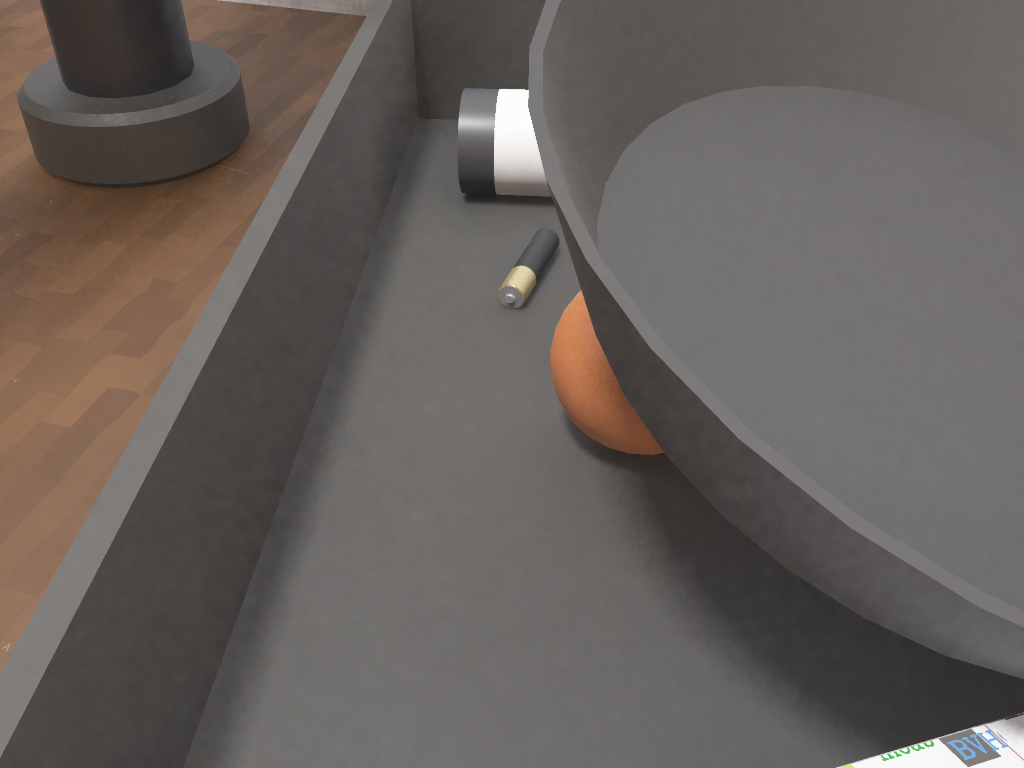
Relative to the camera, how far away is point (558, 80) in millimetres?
225

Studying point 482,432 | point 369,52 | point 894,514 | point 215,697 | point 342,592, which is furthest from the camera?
point 369,52

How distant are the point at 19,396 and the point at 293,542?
12.5 cm

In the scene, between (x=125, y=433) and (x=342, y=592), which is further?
(x=125, y=433)

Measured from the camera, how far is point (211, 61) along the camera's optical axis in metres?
0.488

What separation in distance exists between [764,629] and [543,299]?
6.39 inches

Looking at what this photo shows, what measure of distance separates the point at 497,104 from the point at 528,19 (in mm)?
79

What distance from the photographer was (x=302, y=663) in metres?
0.259

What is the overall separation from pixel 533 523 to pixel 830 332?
10.2 centimetres

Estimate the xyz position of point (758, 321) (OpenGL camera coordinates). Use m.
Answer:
(0.057, 0.015, -0.240)

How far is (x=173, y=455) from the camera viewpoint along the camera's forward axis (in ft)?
0.730

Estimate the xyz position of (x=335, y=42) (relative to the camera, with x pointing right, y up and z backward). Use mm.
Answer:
(-103, 200, -603)

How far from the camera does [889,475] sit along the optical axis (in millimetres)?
219

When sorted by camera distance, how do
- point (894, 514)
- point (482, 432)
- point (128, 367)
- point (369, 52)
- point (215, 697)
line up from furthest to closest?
point (369, 52)
point (128, 367)
point (482, 432)
point (215, 697)
point (894, 514)

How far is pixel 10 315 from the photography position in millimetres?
385

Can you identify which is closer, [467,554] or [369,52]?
[467,554]

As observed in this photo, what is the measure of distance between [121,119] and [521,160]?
174mm

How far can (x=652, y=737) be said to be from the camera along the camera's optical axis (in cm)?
24.3

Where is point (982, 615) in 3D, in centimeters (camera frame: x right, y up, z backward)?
(7.0, -3.5, -15.4)

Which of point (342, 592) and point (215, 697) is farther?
point (342, 592)

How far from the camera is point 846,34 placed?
1.016ft

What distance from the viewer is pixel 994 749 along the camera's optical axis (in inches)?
7.11

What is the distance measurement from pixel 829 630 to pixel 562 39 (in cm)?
16.2
